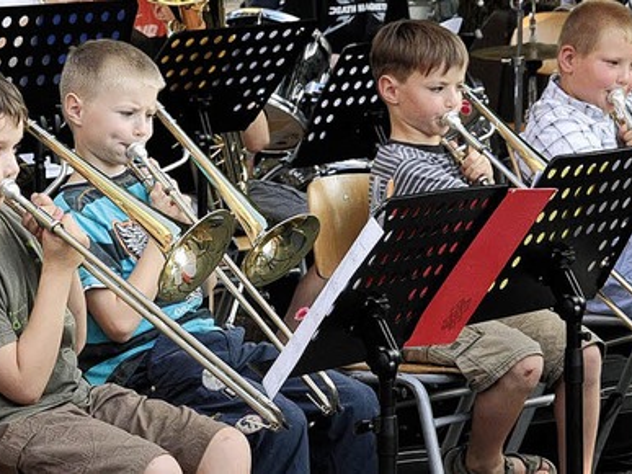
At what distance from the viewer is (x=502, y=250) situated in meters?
3.36

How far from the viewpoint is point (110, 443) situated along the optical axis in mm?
3179

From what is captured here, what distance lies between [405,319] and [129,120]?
888 mm

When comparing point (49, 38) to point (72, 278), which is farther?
point (49, 38)

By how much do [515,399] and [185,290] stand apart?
108cm

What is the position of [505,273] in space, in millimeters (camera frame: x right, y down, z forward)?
(396, 77, 3544)

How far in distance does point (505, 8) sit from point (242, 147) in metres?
3.02

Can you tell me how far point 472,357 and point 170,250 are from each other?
107cm

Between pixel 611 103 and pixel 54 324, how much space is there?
218 cm

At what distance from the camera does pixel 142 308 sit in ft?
10.7

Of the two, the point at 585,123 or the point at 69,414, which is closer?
the point at 69,414

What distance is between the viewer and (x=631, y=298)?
15.1ft

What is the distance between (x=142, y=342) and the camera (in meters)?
3.75

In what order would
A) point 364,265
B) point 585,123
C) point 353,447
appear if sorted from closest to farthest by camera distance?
point 364,265 → point 353,447 → point 585,123

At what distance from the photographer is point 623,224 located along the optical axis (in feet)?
12.2

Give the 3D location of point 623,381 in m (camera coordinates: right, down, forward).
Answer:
(0.84, 0.40, 4.68)

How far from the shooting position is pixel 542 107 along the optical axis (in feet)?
15.6

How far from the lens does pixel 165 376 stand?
3.68m

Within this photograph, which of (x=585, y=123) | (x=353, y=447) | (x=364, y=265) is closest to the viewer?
(x=364, y=265)

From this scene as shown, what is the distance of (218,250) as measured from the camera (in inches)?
135

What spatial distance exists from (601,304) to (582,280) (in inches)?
36.0

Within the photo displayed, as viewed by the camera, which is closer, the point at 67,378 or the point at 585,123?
the point at 67,378

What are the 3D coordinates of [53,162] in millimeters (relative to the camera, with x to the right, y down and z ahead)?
(-873, -247, 5559)
